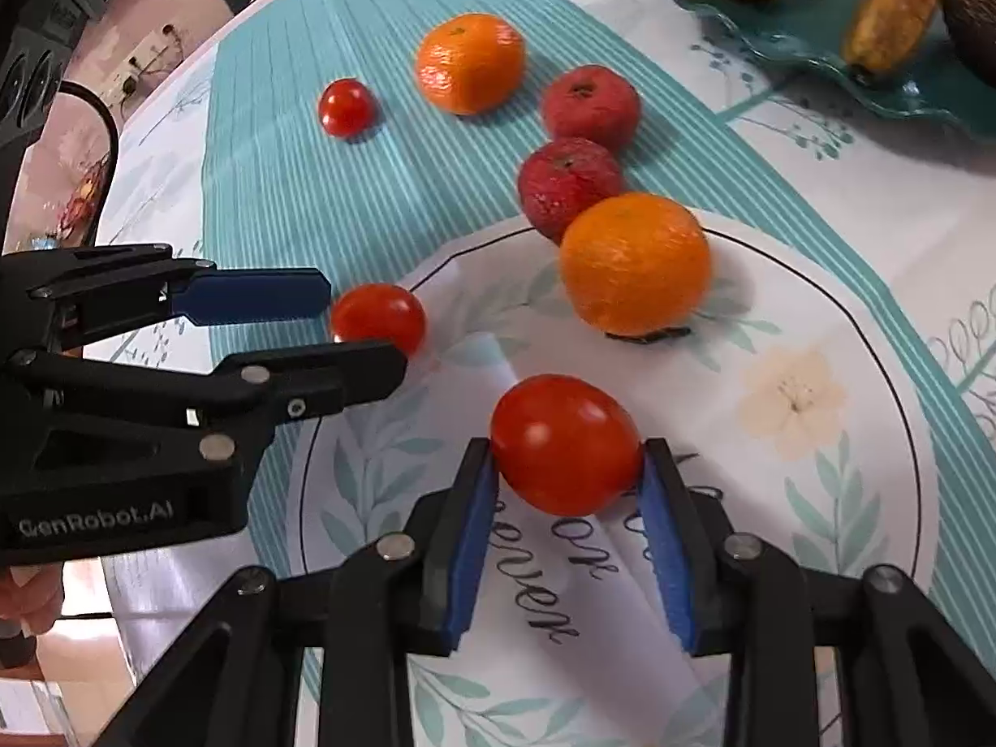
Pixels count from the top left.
The orange near (x=635, y=256) is fixed in place; which horizontal direction should the dark green plate near (x=797, y=29) be shifted to reach it?
Answer: left
Please say whether the bigger tomato near (x=566, y=446) is too wide for gripper fingers that open to 20 millimetres. (Y/N)
Answer: Y.
Is the dark green plate near (x=797, y=29) farther from the camera than the orange near (x=635, y=256)? Answer farther if so, closer if not.
Answer: farther
With the dark green plate near (x=797, y=29) as the goal, is the required motion of the bigger tomato near (x=566, y=446) to the left or to the right in the image?
Answer: right
Is the 60 millimetres opening of the gripper too small for the orange near (x=635, y=256)? (Y/N)
Answer: N.
